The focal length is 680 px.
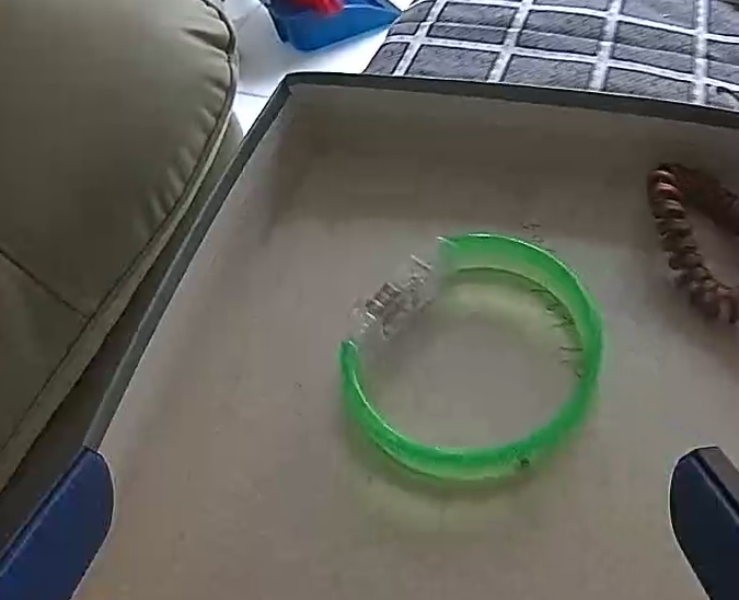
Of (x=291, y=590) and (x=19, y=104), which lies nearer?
(x=291, y=590)

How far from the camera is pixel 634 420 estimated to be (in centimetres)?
18.1

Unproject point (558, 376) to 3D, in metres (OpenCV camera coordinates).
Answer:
(0.055, 0.023, 0.193)

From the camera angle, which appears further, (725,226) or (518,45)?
(518,45)

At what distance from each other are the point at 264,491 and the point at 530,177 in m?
0.14

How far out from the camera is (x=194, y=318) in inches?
8.36

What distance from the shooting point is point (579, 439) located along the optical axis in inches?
7.13

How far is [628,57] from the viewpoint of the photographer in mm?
267

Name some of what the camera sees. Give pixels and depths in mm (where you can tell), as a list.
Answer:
- tray (603, 123): 211 mm
- green bangle (472, 358)

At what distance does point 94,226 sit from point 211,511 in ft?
0.93

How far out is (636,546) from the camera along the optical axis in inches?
6.38

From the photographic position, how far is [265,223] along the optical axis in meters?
0.24

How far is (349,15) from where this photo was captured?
118.5 cm

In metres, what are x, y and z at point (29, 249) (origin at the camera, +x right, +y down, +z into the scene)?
(-0.223, -0.031, 0.403)

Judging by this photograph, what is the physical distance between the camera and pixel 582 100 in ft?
0.69

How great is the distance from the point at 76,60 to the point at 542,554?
44.9 centimetres

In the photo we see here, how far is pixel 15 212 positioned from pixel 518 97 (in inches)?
13.51

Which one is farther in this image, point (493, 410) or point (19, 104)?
point (19, 104)
